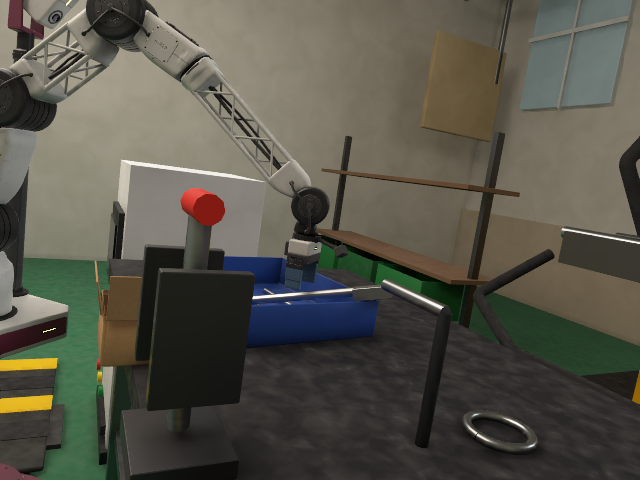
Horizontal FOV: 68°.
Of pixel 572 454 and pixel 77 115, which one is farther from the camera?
pixel 77 115

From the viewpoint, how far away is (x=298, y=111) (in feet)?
18.207

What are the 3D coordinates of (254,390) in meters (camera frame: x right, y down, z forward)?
(-0.108, 0.249, 0.791)

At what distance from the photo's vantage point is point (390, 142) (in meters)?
6.165

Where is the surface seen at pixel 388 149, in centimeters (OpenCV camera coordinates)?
(88.4, -116.7, 617.1)

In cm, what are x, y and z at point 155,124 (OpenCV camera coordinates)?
(-168.7, -118.5, 490.7)

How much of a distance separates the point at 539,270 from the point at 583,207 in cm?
86.7

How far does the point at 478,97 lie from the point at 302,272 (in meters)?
5.450

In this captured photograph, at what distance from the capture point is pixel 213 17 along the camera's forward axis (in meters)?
4.963

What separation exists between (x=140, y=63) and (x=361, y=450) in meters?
4.923

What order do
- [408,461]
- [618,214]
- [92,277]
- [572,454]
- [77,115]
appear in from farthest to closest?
[618,214] → [77,115] → [92,277] → [572,454] → [408,461]

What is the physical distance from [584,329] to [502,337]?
11.390ft

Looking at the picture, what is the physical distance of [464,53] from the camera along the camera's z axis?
18.575ft

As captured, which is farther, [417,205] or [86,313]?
[417,205]

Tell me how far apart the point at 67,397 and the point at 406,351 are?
184.0 centimetres

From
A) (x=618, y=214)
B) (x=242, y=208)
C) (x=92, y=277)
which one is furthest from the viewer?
(x=618, y=214)

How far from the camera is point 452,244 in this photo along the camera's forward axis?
6930 mm

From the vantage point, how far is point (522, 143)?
6.079 metres

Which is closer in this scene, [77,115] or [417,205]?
[77,115]

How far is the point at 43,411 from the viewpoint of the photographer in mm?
2034

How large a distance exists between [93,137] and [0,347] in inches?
157.26

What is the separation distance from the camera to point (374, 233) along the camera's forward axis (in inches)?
248.46

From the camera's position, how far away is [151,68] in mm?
4797
